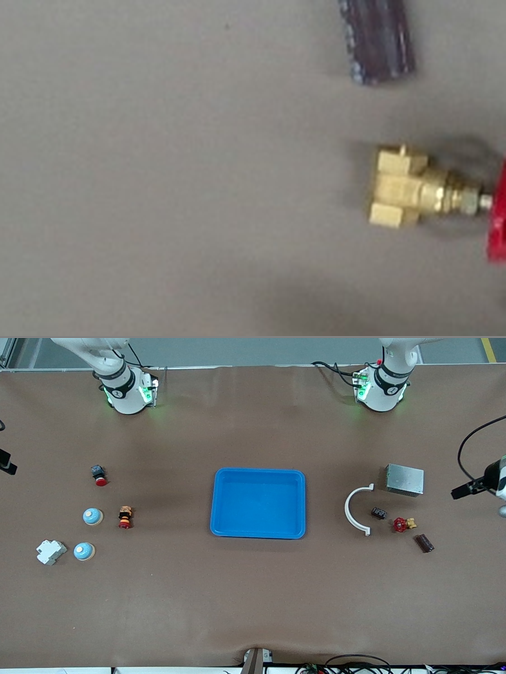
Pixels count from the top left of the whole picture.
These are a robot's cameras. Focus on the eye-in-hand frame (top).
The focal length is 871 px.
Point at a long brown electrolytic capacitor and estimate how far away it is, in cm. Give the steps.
Location: (372, 10)
Edges: (341, 16), (403, 4)
Size in pixels = √((403 − 341)² + (16 − 4)²) = 63 px
Real size ≈ 2.7 cm
Distance from the camera = focal length × real size / size in pixels = 871 × 2.7 / 63 = 37.3 cm
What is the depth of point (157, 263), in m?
0.44
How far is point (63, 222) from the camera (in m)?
0.43
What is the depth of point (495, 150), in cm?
40.9
